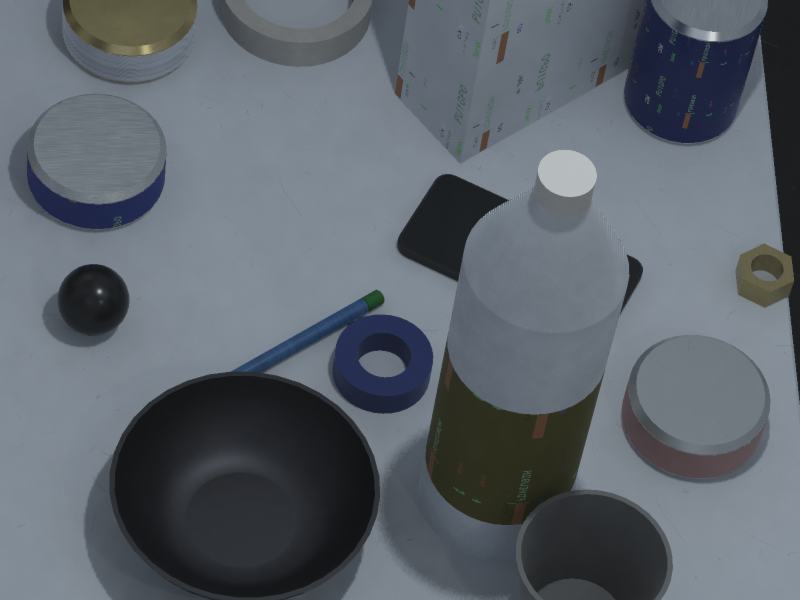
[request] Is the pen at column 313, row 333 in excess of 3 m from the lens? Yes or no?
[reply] No.
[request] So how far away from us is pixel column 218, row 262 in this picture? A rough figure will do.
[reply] Approximately 1.9 m.
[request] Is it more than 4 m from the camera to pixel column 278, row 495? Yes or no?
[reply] No.
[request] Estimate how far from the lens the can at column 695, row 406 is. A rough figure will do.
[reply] Approximately 1.8 m.
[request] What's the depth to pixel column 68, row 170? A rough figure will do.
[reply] Approximately 1.9 m.
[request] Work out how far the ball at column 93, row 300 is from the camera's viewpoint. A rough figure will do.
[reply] Approximately 1.8 m.
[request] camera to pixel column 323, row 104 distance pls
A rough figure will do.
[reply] Approximately 2.0 m.
